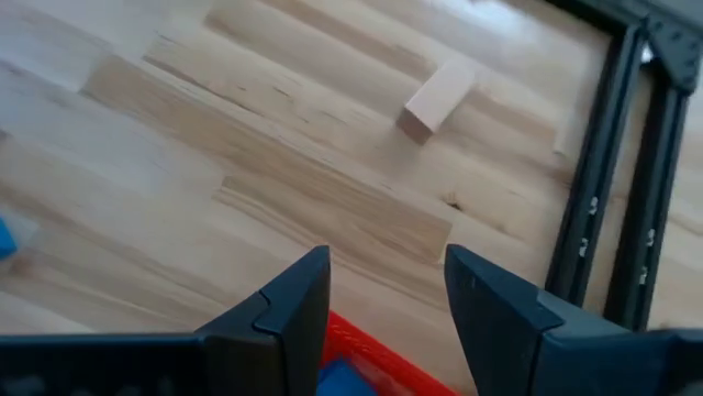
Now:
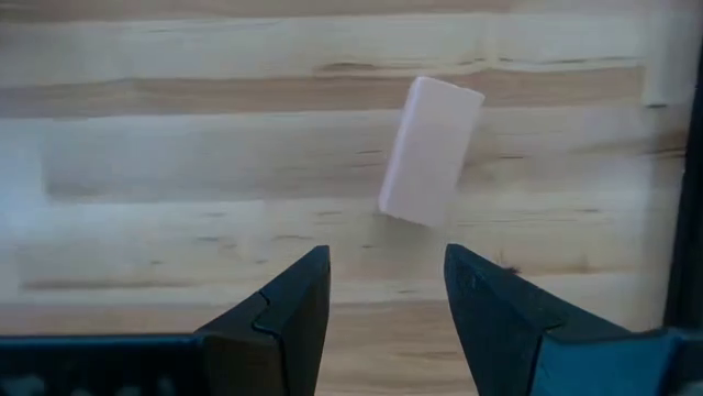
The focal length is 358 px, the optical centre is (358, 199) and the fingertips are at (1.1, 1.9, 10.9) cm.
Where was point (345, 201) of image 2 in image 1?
[375, 113]
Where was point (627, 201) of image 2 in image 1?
[535, 199]
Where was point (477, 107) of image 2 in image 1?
[472, 80]
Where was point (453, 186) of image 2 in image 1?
[440, 122]
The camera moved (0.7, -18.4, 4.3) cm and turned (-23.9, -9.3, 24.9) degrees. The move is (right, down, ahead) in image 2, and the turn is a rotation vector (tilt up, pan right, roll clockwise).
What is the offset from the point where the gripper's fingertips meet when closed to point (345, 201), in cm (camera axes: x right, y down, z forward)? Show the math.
Same point in image 1: (375, 113)
Lens distortion: small
Without the rotation = (375, 113) rotated by (23.9, 9.3, -24.9) degrees = (359, -86)
Disparity in y = -86 - 201 = -287 px
Pixels from centre = -86 - 199 = -285 px
Depth = (focal length * move down - pixels from centre * move ahead) / disparity = (358 * (-18.4) - (-285) * 4.3) / (-287) = (-6587.2 - (-1225.5)) / (-287) = -5361.7 / (-287) = 18.7 cm
Right of the camera = (x - centre x) * depth / focal length = (345 - 358) * 18.7 / 358 = -0.7 cm
Down from the camera = (y - centre y) * depth / focal length = (201 - 199) * 18.7 / 358 = 0.1 cm
Offset = (right, down, depth) - fingertips = (-0.7, 0.1, 18.7) - (1.1, 1.9, 10.9) = (-1.8, -1.8, 7.8) cm
Would the fingertips close on that exact spot? no
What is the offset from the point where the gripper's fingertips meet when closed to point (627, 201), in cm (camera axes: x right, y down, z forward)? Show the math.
Same point in image 1: (535, 199)
Lens distortion: small
Without the rotation = (535, 199) rotated by (23.9, 9.3, -24.9) degrees = (589, -79)
Disparity in y = -79 - 201 = -280 px
Pixels from centre = -79 - 199 = -278 px
Depth = (focal length * move down - pixels from centre * move ahead) / disparity = (358 * (-18.4) - (-278) * 4.3) / (-280) = (-6587.2 - (-1195.4)) / (-280) = -5391.8 / (-280) = 19.3 cm
Right of the camera: about 14.7 cm
Down from the camera: about 0.1 cm
Offset = (right, down, depth) - fingertips = (14.7, 0.1, 19.3) - (1.1, 1.9, 10.9) = (13.6, -1.8, 8.4) cm
Would the fingertips close on that exact spot? no
